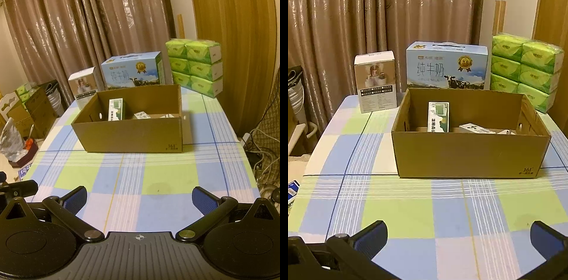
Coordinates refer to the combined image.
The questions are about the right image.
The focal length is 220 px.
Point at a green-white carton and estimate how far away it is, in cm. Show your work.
Location: (438, 116)
Edges: (428, 116), (449, 117)
Span in pixels = sqrt((449 - 428)^2 + (117 - 116)^2) = 21 px
Real span: about 5.6 cm
Depth = focal length * real span / span in pixels = 220 * 5.6 / 21 = 58.7 cm
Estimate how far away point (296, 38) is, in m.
1.02
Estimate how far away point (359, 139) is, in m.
0.58
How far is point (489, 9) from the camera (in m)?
1.07
